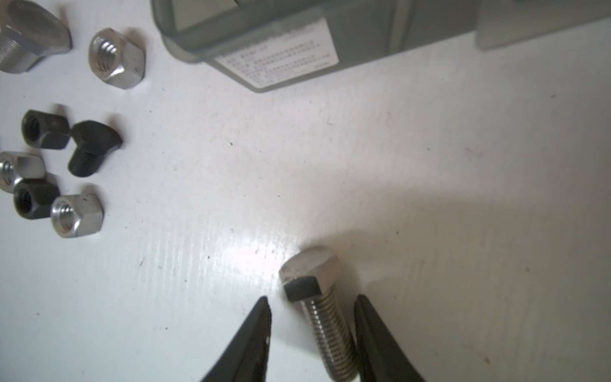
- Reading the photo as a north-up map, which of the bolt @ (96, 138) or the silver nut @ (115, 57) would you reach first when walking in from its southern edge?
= the bolt
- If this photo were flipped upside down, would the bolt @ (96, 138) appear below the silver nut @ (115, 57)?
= no
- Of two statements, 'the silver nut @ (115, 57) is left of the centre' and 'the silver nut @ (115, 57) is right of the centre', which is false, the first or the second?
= the second
